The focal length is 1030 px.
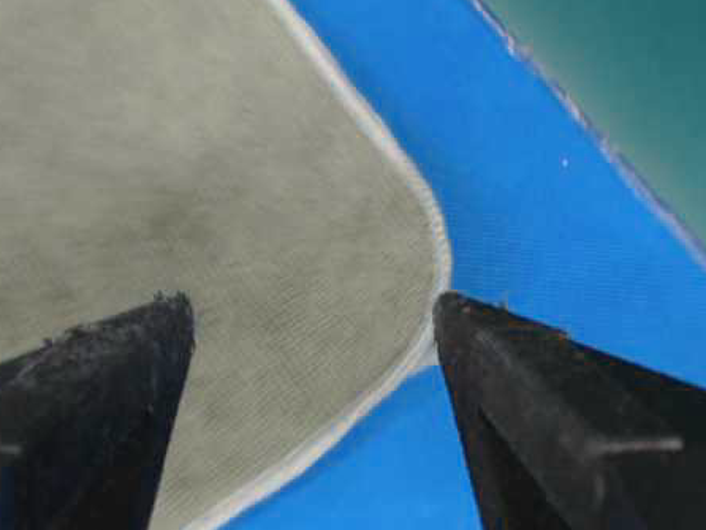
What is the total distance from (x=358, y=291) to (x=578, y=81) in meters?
0.096

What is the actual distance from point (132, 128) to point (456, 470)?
0.130 meters

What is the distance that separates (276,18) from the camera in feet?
1.000

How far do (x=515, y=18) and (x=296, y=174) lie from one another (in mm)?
86

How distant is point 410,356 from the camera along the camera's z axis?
271 millimetres

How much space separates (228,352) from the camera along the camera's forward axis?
0.269 meters

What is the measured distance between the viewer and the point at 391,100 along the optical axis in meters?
0.306

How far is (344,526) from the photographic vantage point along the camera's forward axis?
0.871 feet

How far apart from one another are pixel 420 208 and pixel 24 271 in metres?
0.108

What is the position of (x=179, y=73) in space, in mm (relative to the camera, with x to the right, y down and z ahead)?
(-50, -55, 296)

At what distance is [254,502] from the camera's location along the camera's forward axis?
260 mm

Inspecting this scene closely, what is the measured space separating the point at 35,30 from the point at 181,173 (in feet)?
0.202

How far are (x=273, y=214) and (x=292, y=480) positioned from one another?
0.072 m

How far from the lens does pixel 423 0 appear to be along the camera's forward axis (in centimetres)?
31.9

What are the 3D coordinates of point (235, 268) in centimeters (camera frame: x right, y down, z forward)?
(-3.2, 0.1, 27.8)

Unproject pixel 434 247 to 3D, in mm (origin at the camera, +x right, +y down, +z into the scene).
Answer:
(22, -5, 282)

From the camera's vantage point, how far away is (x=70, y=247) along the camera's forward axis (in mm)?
275

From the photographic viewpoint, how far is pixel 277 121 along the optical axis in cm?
29.3
